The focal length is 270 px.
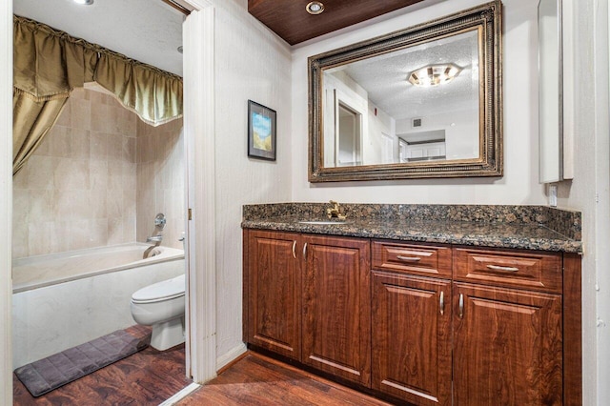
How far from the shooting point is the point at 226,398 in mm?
1434

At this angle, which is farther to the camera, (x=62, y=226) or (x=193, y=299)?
(x=62, y=226)

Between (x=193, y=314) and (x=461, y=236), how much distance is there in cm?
147

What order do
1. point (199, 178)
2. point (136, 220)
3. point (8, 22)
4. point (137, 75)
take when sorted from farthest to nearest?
point (136, 220)
point (137, 75)
point (199, 178)
point (8, 22)

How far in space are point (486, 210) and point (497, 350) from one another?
32.2 inches

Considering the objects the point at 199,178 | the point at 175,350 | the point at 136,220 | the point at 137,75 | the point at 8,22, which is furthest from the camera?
the point at 136,220

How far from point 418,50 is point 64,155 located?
3479 mm

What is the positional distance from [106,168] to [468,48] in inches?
144

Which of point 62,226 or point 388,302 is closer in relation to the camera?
point 388,302

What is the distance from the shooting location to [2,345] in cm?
88

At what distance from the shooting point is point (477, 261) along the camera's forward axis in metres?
1.13

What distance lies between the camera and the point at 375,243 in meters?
1.36

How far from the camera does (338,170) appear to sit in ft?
6.98

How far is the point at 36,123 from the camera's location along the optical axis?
2152 mm

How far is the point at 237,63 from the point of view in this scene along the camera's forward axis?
1809 millimetres

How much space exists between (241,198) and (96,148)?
2.36 m

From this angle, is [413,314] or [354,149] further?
[354,149]

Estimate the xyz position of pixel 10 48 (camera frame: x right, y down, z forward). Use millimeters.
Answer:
(-991, -520, 907)

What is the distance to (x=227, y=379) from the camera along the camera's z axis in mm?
1586

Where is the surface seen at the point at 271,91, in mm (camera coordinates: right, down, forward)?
(-266, -880, 2121)

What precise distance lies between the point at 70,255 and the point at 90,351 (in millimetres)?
1383

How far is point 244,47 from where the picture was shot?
1.87 m

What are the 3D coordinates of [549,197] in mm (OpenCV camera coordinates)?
(1258, -27, 1389)
